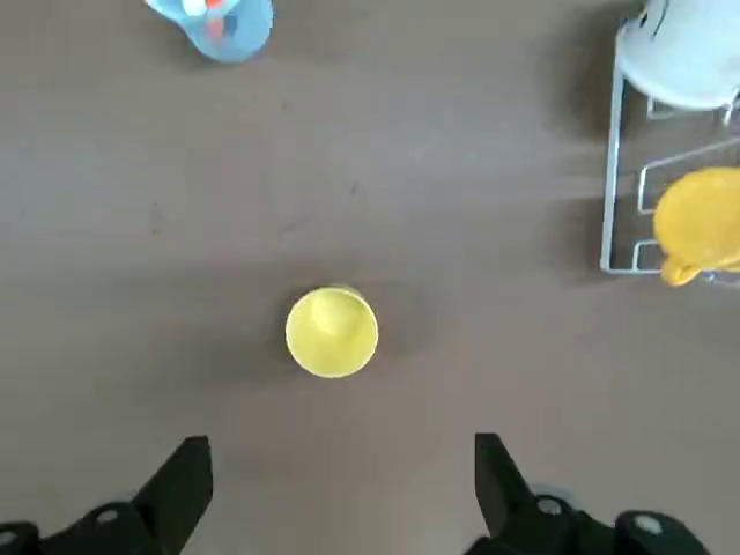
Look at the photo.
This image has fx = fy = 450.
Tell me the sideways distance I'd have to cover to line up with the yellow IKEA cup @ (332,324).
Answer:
3.0 cm left.
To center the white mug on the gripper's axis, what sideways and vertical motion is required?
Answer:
21.6 cm right and 19.1 cm up.
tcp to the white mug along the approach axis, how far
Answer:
16.9 cm.
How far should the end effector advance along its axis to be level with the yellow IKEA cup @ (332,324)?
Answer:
27.2 cm.
